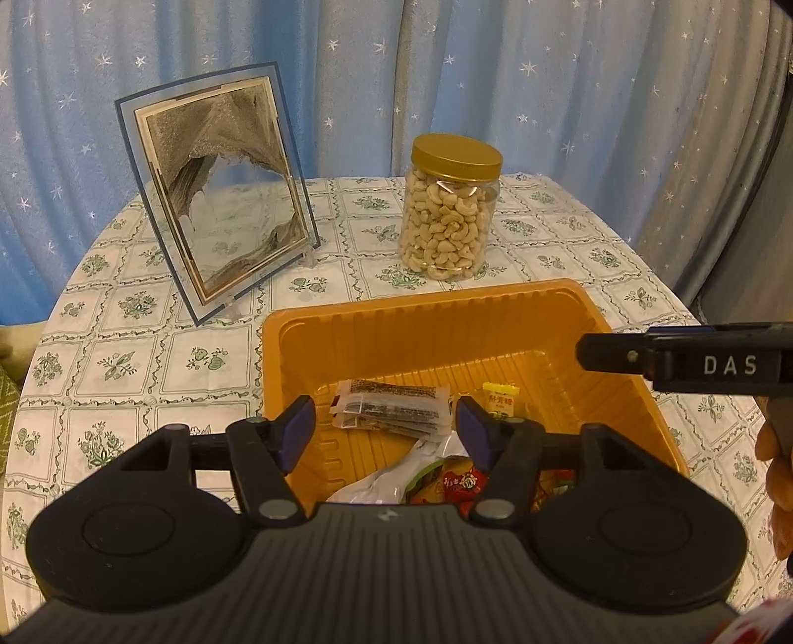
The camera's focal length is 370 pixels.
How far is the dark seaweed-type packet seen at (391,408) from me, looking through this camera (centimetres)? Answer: Seen from the camera, the dark seaweed-type packet seen at (391,408) lies at a depth of 25.6 centimetres.
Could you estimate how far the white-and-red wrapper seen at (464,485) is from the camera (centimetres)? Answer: Measured from the camera, the white-and-red wrapper seen at (464,485) is 22.1 centimetres away.
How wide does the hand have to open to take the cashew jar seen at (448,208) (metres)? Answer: The width across the cashew jar seen at (448,208) works out to 0.092 metres.
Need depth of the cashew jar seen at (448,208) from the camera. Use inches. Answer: Along the camera's viewing axis, the cashew jar seen at (448,208) is 13.5 inches out.
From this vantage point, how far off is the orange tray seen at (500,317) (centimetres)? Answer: The distance between the lens and the orange tray seen at (500,317) is 29.7 centimetres.
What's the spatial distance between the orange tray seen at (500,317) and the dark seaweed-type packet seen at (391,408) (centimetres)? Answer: The distance of the orange tray seen at (500,317) from the dark seaweed-type packet seen at (391,408) is about 11.9 centimetres.
